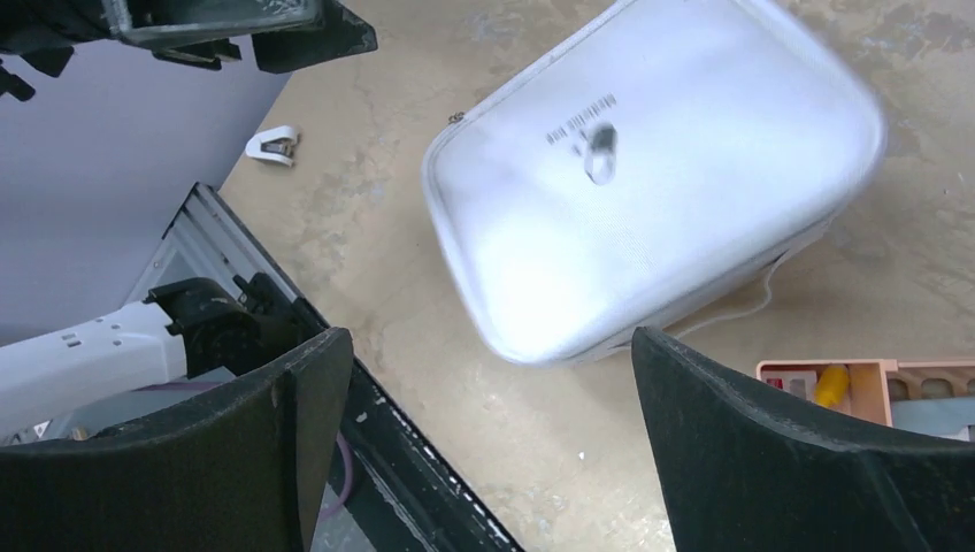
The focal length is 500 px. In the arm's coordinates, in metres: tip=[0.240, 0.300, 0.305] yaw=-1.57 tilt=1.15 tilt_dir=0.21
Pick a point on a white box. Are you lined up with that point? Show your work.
White box: at (668, 155)
Going straight down, the gripper lands at: (649, 369)
Error right in the image ≈ 0.040 m
Error up in the image ≈ 0.121 m
Image right, in the arm's axes = (cos(yaw), sin(yaw)) = (cos(-1.57), sin(-1.57)) = (0.001, -1.000)
Image up, in the arm's axes = (-sin(yaw), cos(yaw)) = (1.000, 0.001)
Move = error right × image right + error up × image up = 0.040 × (0.001, -1.000) + 0.121 × (1.000, 0.001) = (0.121, -0.040) m
Target = tip + move = (0.240, 0.300) + (0.121, -0.040) = (0.361, 0.260) m
Distance to move = √(0.121² + (-0.040)²) = 0.127 m
Lined up (within 0.02 m)? 0.127 ≥ 0.02, so no
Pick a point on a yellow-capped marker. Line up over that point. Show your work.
Yellow-capped marker: at (834, 380)
Going straight down, the gripper lands at: (649, 369)
Error right in the image ≈ 0.125 m
Error up in the image ≈ -0.010 m
Image right, in the arm's axes = (cos(yaw), sin(yaw)) = (cos(-1.57), sin(-1.57)) = (0.001, -1.000)
Image up, in the arm's axes = (-sin(yaw), cos(yaw)) = (1.000, 0.001)
Move = error right × image right + error up × image up = 0.125 × (0.001, -1.000) + (-0.010) × (1.000, 0.001) = (-0.010, -0.125) m
Target = tip + move = (0.240, 0.300) + (-0.010, -0.125) = (0.230, 0.175) m
Distance to move = √((-0.010)² + (-0.125)²) = 0.125 m
Lined up before the move (within 0.02 m)? 0.125 ≥ 0.02, so no
